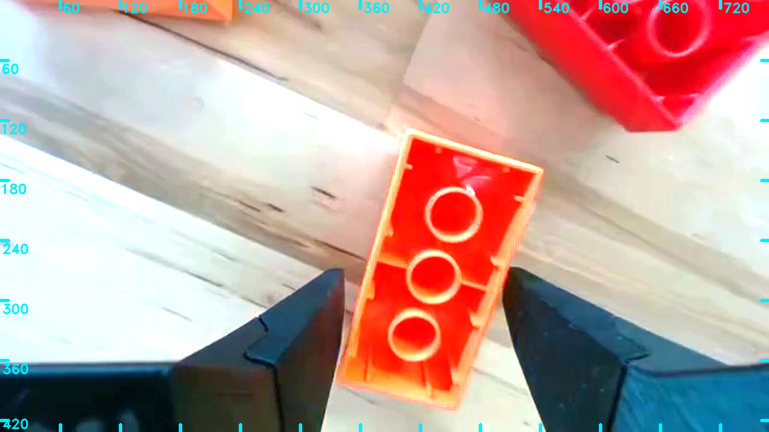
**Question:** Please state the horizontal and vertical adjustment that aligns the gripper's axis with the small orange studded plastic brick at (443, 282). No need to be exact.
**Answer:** right 2 mm, up 6 mm

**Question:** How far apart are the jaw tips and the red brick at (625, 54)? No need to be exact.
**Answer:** about 73 mm

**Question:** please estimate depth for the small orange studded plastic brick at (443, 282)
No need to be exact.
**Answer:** about 97 mm

